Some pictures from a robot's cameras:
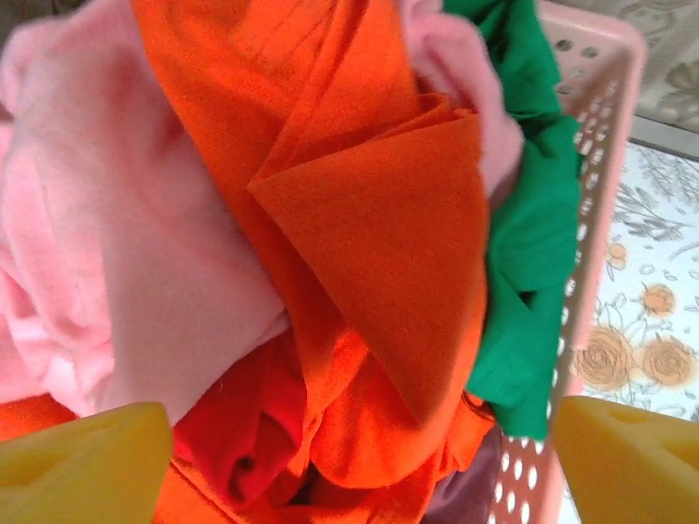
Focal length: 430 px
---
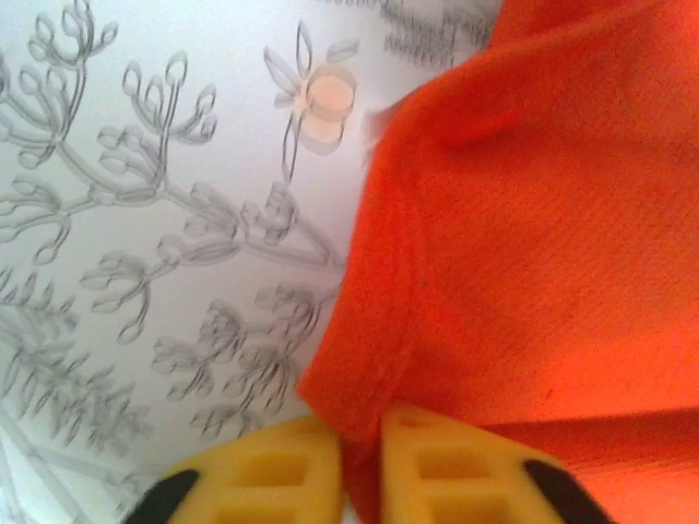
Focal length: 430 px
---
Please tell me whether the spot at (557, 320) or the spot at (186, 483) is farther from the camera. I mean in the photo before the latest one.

The farther one is the spot at (557, 320).

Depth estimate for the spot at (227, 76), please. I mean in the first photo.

Looks like 131 mm.

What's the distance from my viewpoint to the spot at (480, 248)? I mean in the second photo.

91 mm or so.

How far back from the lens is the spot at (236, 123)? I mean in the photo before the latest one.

129 mm or so.

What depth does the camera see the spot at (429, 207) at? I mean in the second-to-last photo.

Looks like 121 mm.

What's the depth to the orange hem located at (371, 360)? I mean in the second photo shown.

The camera is 82 mm from the orange hem located at (371, 360).

